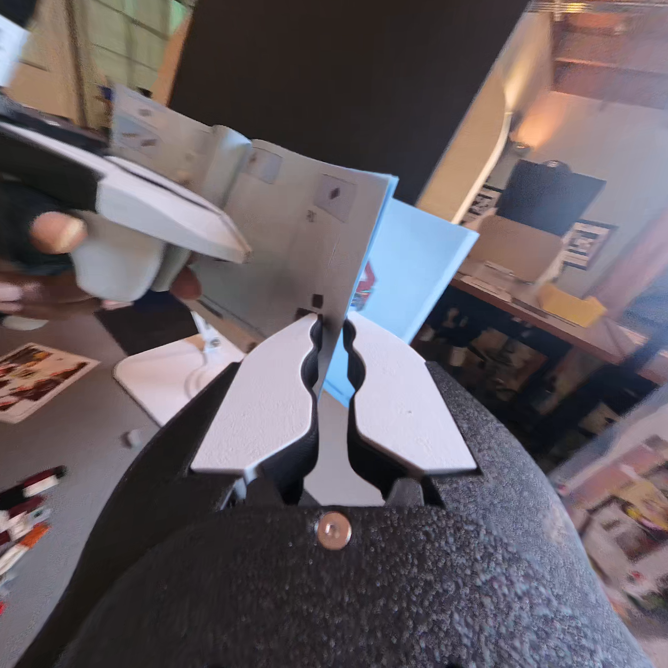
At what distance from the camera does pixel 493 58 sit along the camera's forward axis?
0.153 meters

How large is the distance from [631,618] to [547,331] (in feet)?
3.931

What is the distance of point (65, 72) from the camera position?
3.939 m

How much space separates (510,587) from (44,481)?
340 millimetres

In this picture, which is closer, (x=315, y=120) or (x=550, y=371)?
(x=315, y=120)

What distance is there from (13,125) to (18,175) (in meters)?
0.033

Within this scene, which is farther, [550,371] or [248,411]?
[550,371]

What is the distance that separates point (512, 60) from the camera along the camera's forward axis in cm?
326.0

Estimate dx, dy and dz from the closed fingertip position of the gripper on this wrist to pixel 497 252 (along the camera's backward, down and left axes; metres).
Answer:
(-1.157, -0.369, -0.760)

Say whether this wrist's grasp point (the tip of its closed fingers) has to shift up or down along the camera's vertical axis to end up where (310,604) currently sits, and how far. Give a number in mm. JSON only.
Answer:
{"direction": "down", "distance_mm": 48}

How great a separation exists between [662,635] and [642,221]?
662.1 centimetres

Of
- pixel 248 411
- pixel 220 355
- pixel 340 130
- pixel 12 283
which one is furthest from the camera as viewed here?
pixel 220 355

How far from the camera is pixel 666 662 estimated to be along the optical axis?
0.159 meters

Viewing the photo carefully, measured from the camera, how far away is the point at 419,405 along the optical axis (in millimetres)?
79

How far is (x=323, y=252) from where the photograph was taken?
13.9cm

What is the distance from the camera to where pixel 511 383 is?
2187 millimetres

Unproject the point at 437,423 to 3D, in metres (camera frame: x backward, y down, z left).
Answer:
(-0.074, 0.024, -0.027)

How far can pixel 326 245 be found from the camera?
13.6 centimetres

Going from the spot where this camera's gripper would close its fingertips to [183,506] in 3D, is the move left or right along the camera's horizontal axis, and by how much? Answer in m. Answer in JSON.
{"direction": "left", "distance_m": 0.030}

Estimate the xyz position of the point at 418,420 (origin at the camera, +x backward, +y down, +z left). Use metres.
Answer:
(-0.075, 0.023, -0.022)

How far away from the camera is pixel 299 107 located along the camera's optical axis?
0.675 ft

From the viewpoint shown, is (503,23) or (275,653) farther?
(503,23)

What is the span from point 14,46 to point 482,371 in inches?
97.79

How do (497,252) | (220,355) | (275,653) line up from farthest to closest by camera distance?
(497,252) > (220,355) > (275,653)

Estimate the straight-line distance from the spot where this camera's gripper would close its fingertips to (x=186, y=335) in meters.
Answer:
0.374

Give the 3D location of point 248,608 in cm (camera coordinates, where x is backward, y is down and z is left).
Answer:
(-4.1, 4.0, 1.2)

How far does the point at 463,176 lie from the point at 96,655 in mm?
212
